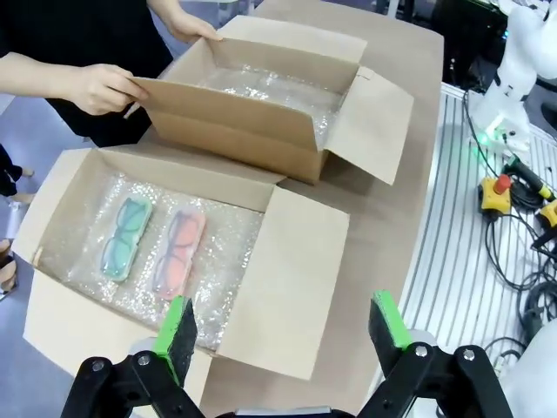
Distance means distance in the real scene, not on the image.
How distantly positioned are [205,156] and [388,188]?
354 millimetres

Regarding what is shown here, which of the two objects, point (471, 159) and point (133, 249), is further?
point (471, 159)

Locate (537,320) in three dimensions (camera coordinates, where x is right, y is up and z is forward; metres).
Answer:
(0.584, -0.239, 0.508)

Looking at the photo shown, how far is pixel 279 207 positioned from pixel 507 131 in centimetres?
78.2

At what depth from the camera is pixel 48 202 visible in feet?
1.507

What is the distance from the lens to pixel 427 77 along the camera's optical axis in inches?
27.76

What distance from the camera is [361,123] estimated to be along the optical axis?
510mm

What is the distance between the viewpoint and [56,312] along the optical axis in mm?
386

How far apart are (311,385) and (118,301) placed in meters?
0.345

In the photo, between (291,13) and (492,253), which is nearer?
(492,253)

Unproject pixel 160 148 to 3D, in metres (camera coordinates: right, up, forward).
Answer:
(-0.242, 0.134, 0.612)

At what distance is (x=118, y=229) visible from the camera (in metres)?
0.506

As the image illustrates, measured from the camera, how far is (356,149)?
0.489m

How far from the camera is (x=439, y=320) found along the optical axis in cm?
58.4

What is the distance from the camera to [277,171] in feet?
1.885

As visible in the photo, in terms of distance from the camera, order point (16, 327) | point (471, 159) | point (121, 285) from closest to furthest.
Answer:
point (121, 285) → point (471, 159) → point (16, 327)

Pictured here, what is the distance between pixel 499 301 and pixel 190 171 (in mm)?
719

